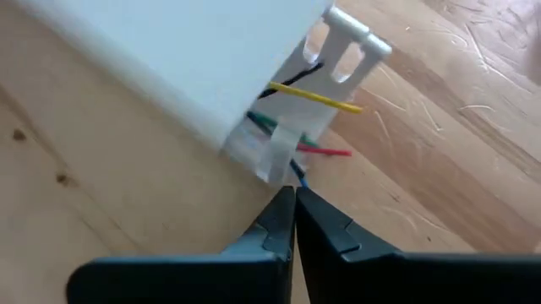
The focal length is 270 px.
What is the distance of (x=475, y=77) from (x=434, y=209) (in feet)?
0.229

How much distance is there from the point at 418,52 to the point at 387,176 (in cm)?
6.5

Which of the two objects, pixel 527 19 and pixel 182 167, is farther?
pixel 527 19

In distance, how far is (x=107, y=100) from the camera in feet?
0.388

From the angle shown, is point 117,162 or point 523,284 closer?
point 523,284

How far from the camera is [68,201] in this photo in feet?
0.355

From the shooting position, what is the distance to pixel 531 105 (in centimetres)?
13.1

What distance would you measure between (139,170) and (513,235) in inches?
6.34

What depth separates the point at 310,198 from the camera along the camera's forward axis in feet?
0.298

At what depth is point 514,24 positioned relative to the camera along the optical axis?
0.460 feet

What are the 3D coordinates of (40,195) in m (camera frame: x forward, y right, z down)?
(0.108, -0.092, 0.017)

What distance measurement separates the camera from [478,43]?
0.136 metres

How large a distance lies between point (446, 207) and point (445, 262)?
0.100m

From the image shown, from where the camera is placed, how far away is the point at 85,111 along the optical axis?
116 mm

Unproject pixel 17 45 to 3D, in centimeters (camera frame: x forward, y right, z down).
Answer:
(12.1, -11.3, -4.8)

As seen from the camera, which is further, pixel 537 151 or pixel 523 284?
pixel 537 151

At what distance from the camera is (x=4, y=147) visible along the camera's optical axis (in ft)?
0.366
